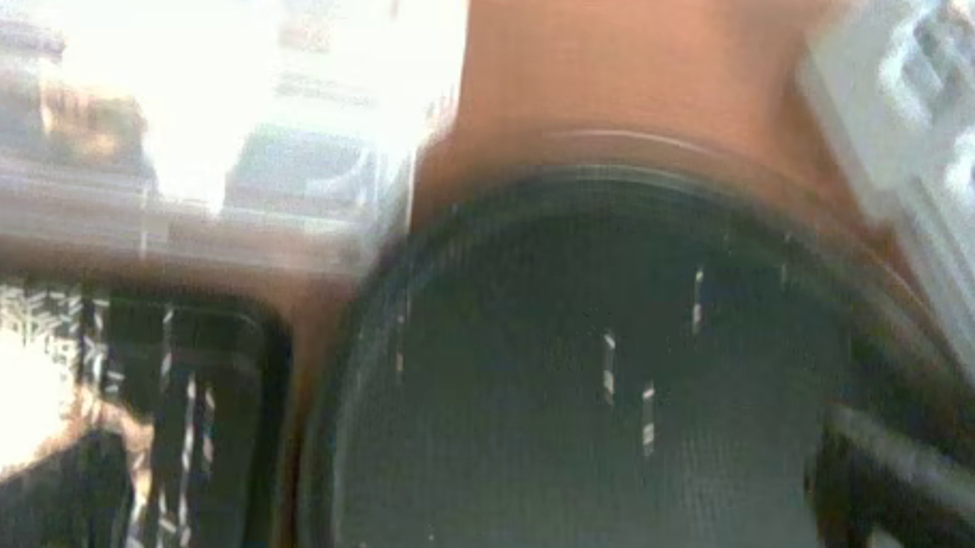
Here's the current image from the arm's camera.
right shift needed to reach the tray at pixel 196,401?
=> Nope.
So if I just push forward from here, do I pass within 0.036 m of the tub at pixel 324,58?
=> Nope.
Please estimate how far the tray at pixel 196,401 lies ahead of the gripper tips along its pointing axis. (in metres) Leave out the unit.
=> 0.134
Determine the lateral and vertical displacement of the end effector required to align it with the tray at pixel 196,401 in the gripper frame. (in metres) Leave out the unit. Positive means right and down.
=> [-0.106, 0.110]
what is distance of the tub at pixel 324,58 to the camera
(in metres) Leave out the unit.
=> 0.378
